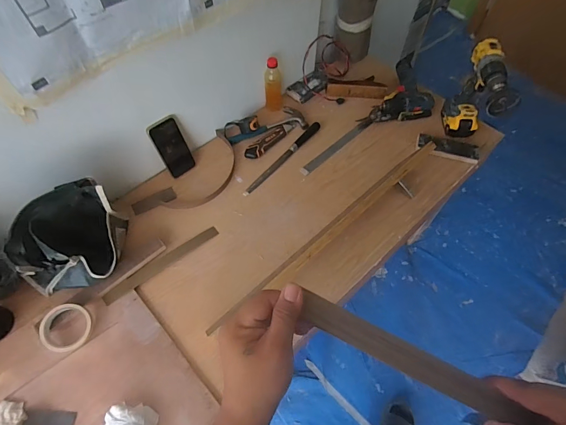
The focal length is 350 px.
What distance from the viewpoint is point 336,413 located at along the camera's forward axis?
121.9cm

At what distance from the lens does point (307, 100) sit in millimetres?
1154

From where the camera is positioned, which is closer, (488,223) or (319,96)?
(319,96)

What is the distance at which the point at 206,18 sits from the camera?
2.562 feet

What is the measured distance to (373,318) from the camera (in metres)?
1.40

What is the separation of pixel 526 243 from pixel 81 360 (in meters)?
1.74

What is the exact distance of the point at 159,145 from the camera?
3.005ft

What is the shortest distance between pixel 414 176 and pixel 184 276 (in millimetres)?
668

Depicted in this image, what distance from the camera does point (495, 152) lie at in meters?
1.86

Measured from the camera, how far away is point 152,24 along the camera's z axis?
711 millimetres

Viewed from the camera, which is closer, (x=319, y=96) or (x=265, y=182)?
(x=265, y=182)

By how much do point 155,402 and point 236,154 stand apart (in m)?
0.65

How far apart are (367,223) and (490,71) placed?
1.628 ft

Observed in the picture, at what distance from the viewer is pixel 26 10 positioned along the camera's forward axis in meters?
0.56

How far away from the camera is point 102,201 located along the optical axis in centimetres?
75.0

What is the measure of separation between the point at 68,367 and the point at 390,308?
1121 millimetres

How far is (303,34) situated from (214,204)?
57.0 centimetres

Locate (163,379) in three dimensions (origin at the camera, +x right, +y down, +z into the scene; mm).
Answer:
(-249, 347, 725)

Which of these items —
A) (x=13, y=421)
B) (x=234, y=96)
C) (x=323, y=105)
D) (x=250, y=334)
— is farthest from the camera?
(x=323, y=105)

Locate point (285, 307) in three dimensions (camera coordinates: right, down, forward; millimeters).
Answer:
(2, 89, 326)

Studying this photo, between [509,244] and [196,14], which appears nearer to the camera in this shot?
[196,14]

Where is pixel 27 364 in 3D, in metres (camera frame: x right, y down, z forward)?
(-0.535, 0.318, 0.730)

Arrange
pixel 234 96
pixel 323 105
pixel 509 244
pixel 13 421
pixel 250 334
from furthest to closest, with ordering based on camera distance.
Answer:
pixel 509 244, pixel 323 105, pixel 234 96, pixel 13 421, pixel 250 334
